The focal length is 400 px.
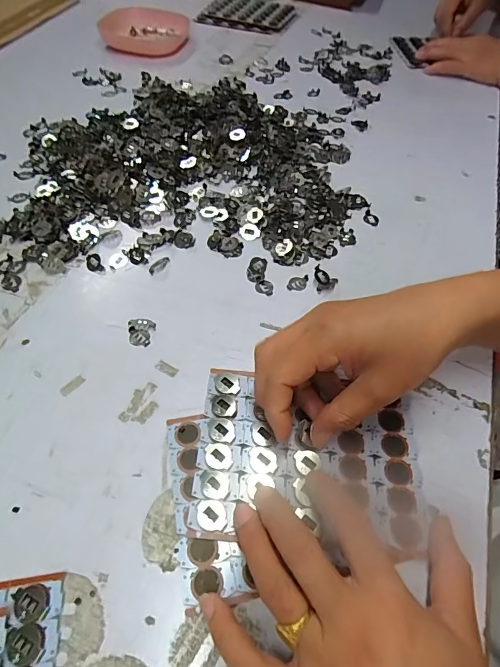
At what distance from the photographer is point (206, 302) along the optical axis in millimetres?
358

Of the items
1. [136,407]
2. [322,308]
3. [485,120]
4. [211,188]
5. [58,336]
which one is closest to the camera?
[322,308]

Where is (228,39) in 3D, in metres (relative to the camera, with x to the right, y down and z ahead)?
(-0.039, -0.517, 0.701)

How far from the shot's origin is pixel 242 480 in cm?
26.4

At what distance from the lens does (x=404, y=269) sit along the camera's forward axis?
39.5cm

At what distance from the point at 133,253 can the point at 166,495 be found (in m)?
0.227

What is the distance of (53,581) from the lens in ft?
0.763

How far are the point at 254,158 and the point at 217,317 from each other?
0.228 metres

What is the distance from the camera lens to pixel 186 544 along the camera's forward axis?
24.6cm

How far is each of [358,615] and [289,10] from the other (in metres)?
0.969

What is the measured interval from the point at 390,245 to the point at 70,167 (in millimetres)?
354

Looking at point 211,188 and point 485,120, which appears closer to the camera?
point 211,188

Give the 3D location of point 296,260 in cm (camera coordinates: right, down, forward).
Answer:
(4.5, -7.0, 38.5)

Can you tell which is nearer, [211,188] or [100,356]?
[100,356]

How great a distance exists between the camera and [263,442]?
278mm

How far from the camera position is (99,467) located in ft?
0.895

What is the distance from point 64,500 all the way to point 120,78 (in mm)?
594

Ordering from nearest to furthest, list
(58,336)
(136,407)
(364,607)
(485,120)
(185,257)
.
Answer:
(364,607) < (136,407) < (58,336) < (185,257) < (485,120)

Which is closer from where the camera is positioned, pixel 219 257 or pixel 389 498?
pixel 389 498

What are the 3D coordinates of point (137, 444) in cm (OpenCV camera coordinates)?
(-7.8, 7.7, 28.1)

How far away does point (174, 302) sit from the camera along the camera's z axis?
1.166 ft

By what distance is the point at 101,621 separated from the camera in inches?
8.86

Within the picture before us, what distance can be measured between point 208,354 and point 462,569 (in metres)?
0.216
